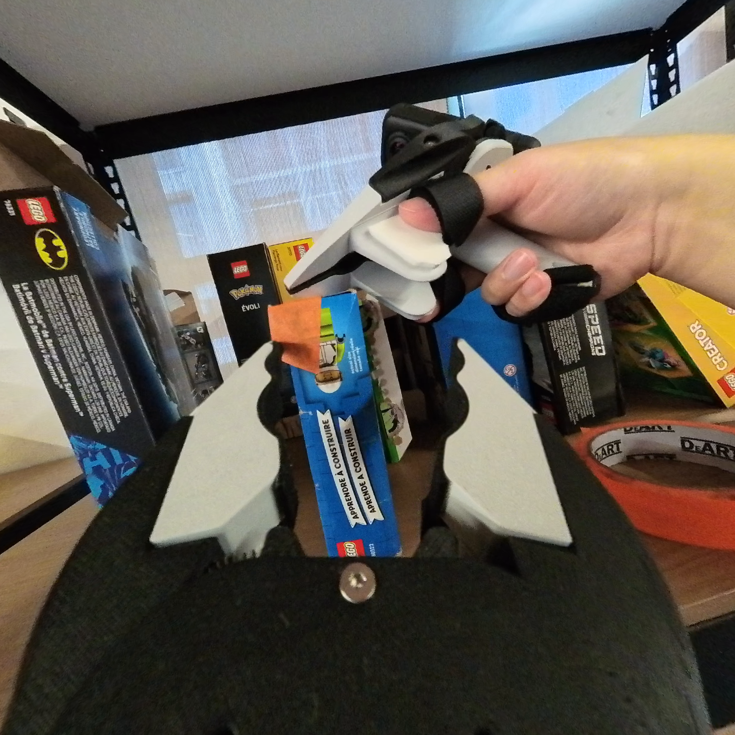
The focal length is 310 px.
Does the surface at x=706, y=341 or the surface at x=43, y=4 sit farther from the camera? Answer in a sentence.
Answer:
Of the surface at x=706, y=341 and the surface at x=43, y=4, the one sitting further away is the surface at x=43, y=4.
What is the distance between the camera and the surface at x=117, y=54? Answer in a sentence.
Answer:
The depth of the surface at x=117, y=54 is 17.9 inches.
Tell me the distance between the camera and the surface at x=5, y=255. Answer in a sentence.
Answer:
Judging by eye, the surface at x=5, y=255 is 7.2 inches from the camera.
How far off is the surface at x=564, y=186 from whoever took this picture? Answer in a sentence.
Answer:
The surface at x=564, y=186 sits 5.4 inches from the camera.
